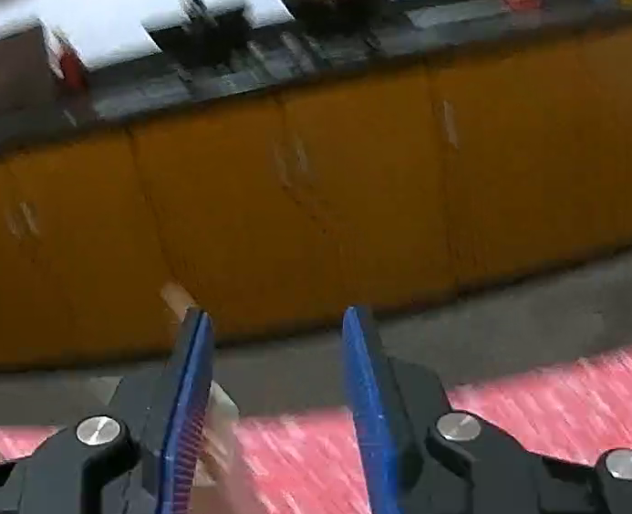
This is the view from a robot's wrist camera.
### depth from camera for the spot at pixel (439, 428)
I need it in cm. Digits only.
8.5

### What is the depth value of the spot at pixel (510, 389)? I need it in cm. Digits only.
44.3

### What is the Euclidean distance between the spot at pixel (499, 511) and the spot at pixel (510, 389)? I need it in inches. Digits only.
16.0

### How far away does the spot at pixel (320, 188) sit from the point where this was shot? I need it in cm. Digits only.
142.0

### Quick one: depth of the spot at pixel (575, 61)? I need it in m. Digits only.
1.312

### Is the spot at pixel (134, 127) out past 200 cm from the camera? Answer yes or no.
no

